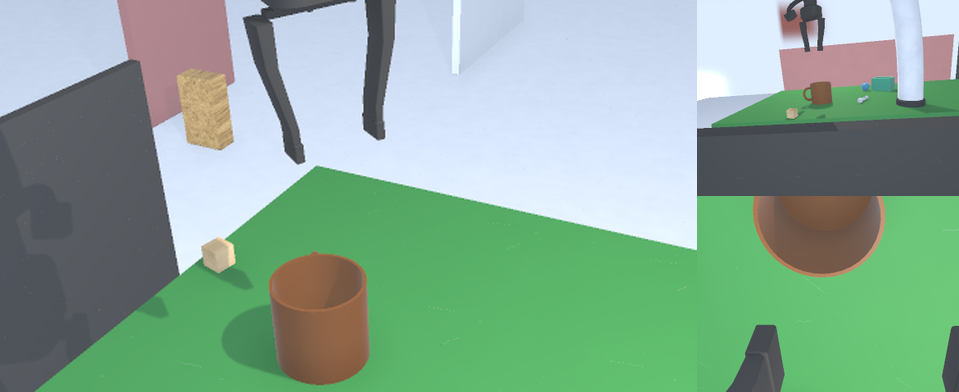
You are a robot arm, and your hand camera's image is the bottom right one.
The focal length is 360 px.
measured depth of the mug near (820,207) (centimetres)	32
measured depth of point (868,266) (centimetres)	35
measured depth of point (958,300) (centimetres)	37
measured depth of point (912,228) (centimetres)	33
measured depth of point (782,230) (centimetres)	29
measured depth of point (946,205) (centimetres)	32
